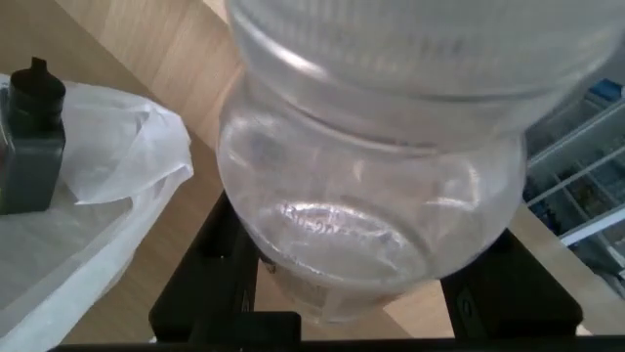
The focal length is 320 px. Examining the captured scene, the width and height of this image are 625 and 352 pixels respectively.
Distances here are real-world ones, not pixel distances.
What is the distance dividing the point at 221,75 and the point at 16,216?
23.2 centimetres

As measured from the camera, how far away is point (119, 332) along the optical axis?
0.850 feet

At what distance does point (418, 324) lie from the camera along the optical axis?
1.295 ft

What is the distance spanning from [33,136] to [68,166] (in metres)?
0.083

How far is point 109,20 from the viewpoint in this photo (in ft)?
1.230

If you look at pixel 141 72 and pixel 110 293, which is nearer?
pixel 110 293

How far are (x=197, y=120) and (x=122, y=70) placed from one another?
4.61 inches

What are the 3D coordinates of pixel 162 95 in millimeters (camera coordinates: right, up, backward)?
(-182, 95, -391)

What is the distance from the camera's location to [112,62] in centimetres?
39.6

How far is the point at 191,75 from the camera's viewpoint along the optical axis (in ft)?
1.202

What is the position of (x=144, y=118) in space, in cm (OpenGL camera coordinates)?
(-18.2, 5.9, -34.6)

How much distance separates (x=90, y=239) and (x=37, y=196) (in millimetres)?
59

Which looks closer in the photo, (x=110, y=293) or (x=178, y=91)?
(x=110, y=293)

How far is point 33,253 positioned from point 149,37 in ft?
0.824

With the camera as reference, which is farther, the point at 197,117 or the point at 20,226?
the point at 197,117

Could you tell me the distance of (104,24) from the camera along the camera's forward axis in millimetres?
380

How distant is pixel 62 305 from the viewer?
0.720 ft

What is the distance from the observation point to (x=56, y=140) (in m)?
0.249

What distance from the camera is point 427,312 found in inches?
15.06

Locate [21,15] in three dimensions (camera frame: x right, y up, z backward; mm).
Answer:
(-348, 190, -382)

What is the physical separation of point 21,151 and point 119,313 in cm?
14.8
